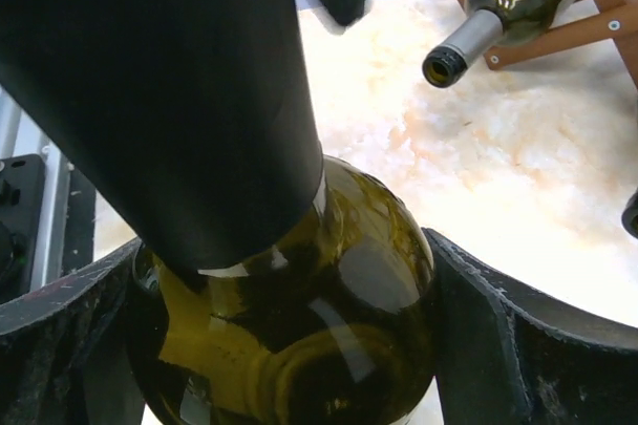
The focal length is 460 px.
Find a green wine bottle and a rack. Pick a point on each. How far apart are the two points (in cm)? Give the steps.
Green wine bottle: at (282, 340), depth ~ 9.4 cm
Rack: at (632, 13), depth ~ 33.0 cm
Difference in the image plane ~ 28.8 cm
Depth difference = 33.0 - 9.4 = 23.6 cm
Total distance = sqrt(difference in the image plane**2 + depth difference**2) = sqrt(28.8**2 + 23.6**2) = 37.2 cm
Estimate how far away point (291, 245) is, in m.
0.092
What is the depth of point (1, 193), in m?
0.341
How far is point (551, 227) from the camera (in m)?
0.331
